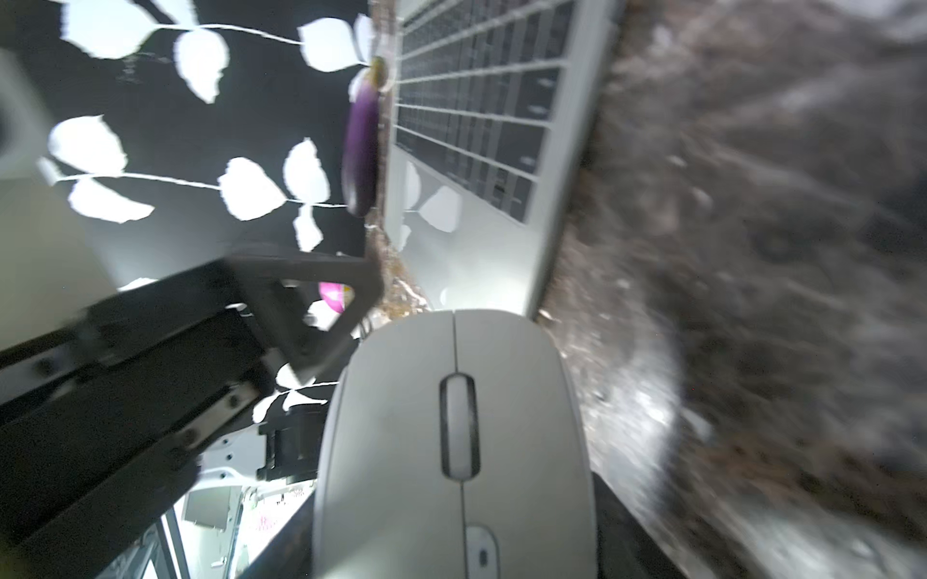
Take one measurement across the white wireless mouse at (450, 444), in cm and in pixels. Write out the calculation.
True span ≈ 5.8 cm
Edge pixels: (322, 444), (585, 444)
Apparent span = 585 - 322 = 263 px
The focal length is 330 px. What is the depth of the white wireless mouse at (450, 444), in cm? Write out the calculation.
Distance from the camera = focal length × true span / apparent span = 330 × 5.8 / 263 = 7.3 cm
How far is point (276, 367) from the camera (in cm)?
16.2
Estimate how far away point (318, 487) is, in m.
0.069
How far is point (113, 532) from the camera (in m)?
0.109
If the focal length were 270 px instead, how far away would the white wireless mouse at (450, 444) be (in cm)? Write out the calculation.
Distance from the camera = focal length × true span / apparent span = 270 × 5.8 / 263 = 6.0 cm
